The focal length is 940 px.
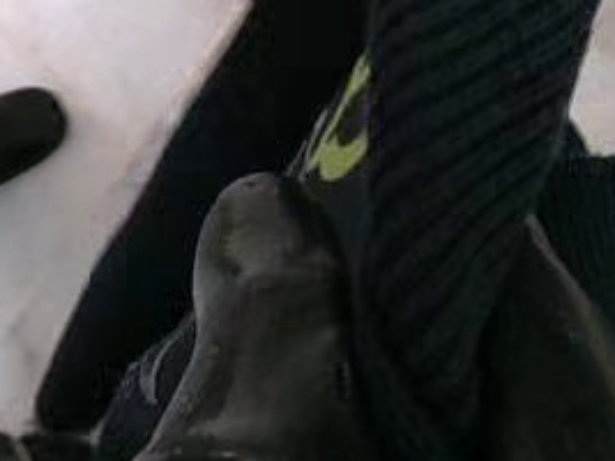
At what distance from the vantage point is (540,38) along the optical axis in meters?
0.062

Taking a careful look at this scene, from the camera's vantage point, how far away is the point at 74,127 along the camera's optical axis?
2.553ft

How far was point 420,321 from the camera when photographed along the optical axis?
0.201 feet

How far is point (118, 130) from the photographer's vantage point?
2.567 ft

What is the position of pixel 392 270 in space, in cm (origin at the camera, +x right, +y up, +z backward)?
(0.6, -0.3, -6.2)

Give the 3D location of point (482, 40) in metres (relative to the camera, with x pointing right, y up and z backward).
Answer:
(0.012, 0.013, -0.061)

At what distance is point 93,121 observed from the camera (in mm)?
781

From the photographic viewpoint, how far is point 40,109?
29.80 inches

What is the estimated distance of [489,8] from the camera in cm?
6.2

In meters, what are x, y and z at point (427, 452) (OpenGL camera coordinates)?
(0.008, -0.014, -0.060)

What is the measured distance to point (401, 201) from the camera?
6.2 cm

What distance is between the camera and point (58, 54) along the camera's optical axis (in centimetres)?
78.8

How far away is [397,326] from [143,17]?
0.783 m
